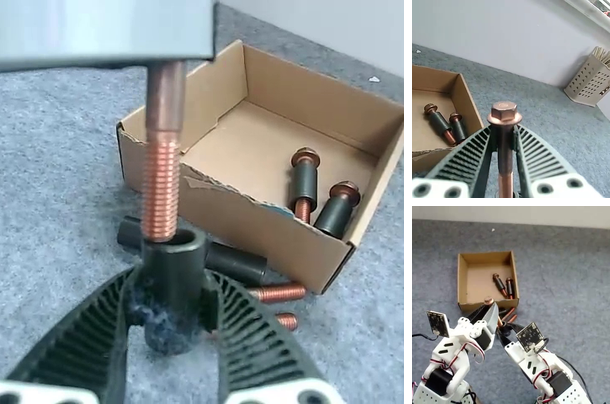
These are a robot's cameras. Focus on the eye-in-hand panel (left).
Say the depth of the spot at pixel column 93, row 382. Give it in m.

It's about 0.077 m away.

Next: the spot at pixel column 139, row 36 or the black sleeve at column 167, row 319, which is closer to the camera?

I'd say the spot at pixel column 139, row 36.

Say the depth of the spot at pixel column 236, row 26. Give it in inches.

Approximately 18.7 in.

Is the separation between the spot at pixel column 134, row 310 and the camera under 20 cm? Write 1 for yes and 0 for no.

1

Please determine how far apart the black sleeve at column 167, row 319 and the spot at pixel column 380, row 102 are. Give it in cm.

The distance is about 25.8 cm.

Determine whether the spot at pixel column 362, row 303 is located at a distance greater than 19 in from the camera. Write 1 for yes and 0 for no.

0

